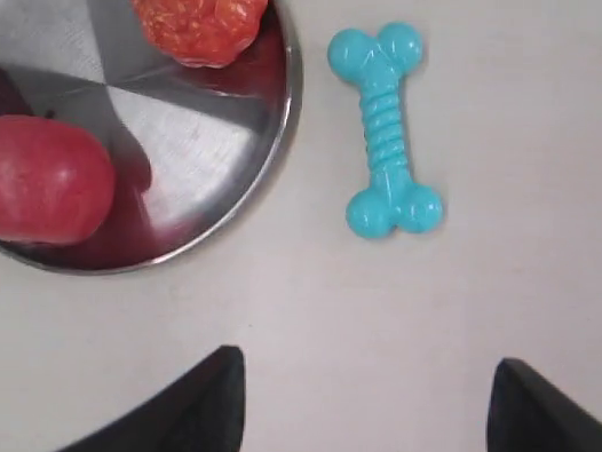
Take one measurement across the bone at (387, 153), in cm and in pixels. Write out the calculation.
Real span ≈ 12.4 cm
Edge pixels: (374, 36), (396, 226)
Apparent span = √((396 − 374)² + (226 − 36)²) = 191 px
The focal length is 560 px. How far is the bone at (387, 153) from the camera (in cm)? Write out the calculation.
Distance = focal length × real span ÷ apparent span = 560 × 12.4 ÷ 191 = 36.4 cm
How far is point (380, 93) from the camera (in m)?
0.36
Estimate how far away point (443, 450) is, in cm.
35.9
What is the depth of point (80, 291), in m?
0.39
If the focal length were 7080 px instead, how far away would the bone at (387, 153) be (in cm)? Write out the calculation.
Distance = focal length × real span ÷ apparent span = 7080 × 12.4 ÷ 191 = 459.6 cm
